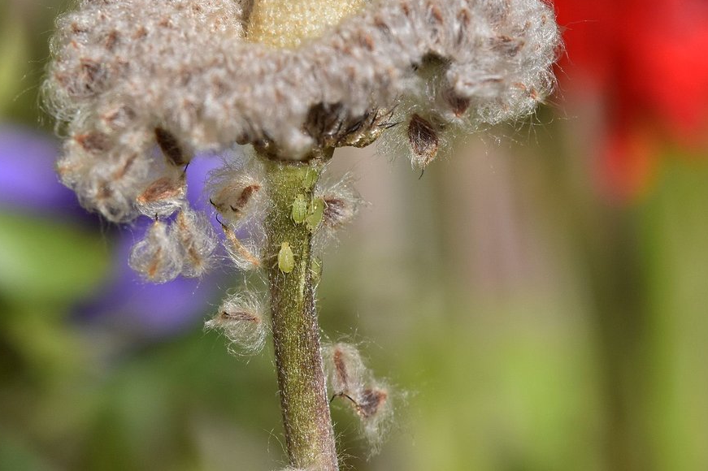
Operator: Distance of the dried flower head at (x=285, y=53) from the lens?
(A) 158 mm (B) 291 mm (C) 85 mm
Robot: C
